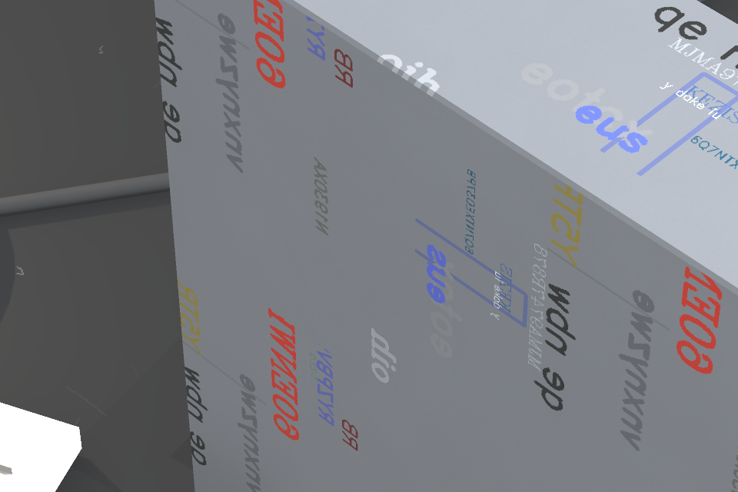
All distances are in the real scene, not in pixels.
Question: How much is the distance from point column 258, row 487 to point column 238, row 473?
Answer: approximately 0.7 centimeters

Question: How far into the scene is point column 73, row 95, counting from the camera?
Answer: approximately 95.0 centimeters

Question: Which is closer: point column 194, row 478, point column 535, row 131?
Answer: point column 535, row 131

Question: Are the camera and point column 18, row 462 less than 36 centimeters apart? Yes or no?
Answer: no

Question: What's the distance between point column 288, row 437 and point column 194, row 478?
Answer: approximately 5.9 centimeters

